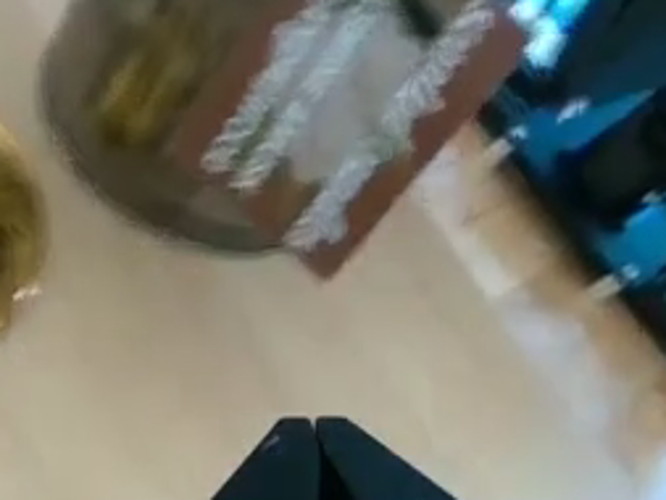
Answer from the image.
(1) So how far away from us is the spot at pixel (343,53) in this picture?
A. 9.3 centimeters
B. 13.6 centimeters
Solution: B
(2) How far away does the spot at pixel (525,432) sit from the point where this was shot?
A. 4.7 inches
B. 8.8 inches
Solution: B
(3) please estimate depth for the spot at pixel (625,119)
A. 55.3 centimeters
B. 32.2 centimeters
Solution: A
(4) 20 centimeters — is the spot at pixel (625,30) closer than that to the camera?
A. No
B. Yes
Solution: A
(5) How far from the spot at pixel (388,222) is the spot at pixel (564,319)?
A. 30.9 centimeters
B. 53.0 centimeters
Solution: A
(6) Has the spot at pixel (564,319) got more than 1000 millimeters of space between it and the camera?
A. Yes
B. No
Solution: B
